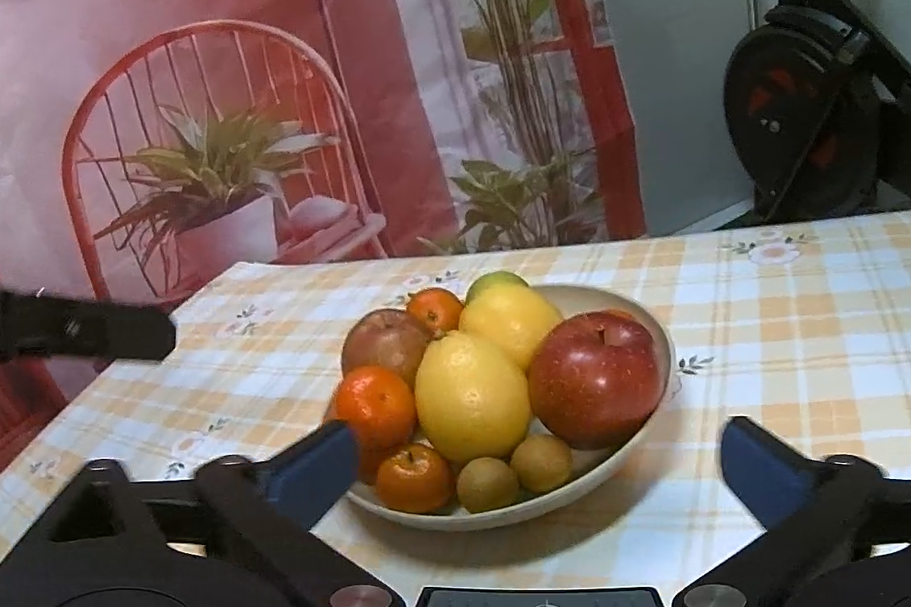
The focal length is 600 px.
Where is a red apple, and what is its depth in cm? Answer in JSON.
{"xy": [596, 377], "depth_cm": 24.9}
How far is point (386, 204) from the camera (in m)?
0.850
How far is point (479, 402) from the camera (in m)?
0.259
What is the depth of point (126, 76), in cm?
57.5
